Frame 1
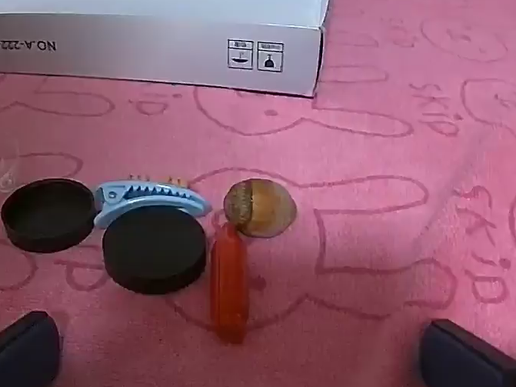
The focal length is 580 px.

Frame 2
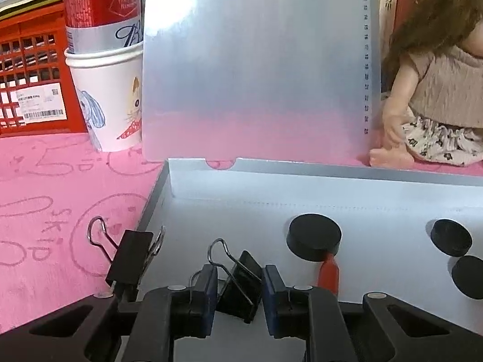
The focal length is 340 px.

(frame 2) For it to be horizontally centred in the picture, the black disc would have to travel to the left.
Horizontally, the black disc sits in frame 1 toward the left.
